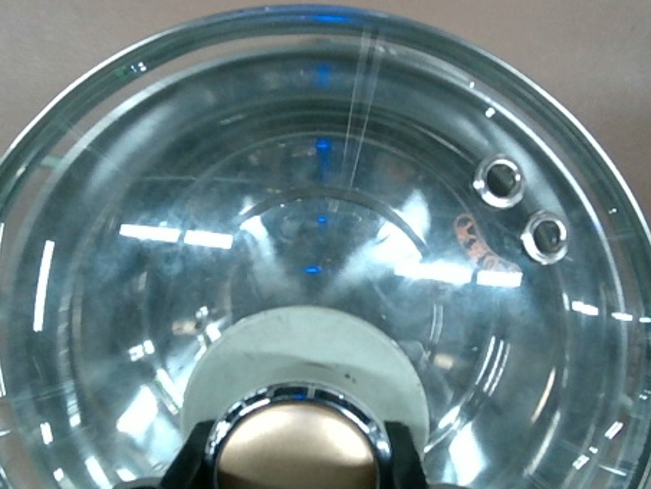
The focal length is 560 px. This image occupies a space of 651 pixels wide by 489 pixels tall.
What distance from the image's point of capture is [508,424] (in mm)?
216

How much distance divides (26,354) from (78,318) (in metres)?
0.022

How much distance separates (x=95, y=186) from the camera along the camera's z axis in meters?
0.202

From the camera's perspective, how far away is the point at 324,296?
22.7cm

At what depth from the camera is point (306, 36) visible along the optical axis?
0.618 ft

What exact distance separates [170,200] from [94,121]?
0.040m

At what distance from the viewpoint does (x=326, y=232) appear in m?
0.227

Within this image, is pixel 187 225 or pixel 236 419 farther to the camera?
pixel 187 225

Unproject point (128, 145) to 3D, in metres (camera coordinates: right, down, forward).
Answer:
(-0.070, -0.035, 0.199)

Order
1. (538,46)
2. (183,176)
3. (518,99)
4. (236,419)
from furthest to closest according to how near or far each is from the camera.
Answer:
(538,46), (183,176), (518,99), (236,419)

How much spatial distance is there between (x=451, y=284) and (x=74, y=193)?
14.4cm

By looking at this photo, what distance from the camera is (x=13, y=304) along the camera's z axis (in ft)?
0.661

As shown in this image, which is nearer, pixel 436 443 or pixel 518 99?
pixel 518 99

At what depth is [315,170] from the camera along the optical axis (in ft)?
0.720

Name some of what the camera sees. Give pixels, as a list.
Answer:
- glass lid (306, 230)

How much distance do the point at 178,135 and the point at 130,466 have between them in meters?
0.129

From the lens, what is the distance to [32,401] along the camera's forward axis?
0.679 ft

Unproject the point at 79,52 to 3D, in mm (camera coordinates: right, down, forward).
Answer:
(-141, -110, 324)
